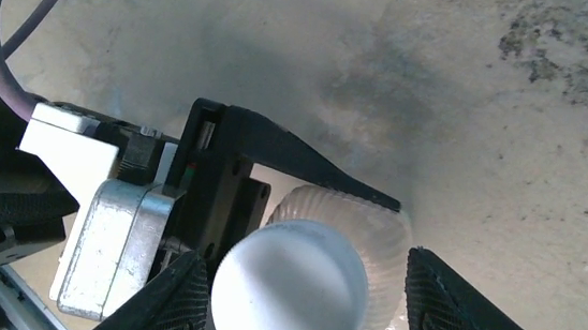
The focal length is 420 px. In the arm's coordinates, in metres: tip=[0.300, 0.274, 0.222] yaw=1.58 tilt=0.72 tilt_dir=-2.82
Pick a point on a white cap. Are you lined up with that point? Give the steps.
White cap: pixel (290, 287)
Where the gripper would land, going straight down: (318, 267)
Offset right in the picture ≈ -0.006 m
Offset up in the picture ≈ -0.005 m
Picture right, in the arm's axes = (cos(yaw), sin(yaw)) = (cos(1.58), sin(1.58)) = (-0.009, 1.000)
Picture up, in the arm's axes = (-sin(yaw), cos(yaw)) = (-1.000, -0.009)
Move = offset right × picture right + offset up × picture up = -0.006 × (-0.009, 1.000) + (-0.005) × (-1.000, -0.009) = (0.005, -0.006) m
New position = tip + move = (0.300, 0.274) + (0.005, -0.006) = (0.305, 0.268) m
Distance to move = √(0.005² + (-0.006)²) = 0.008 m
Lined up (within 0.02 m)? 0.008 < 0.02, so yes
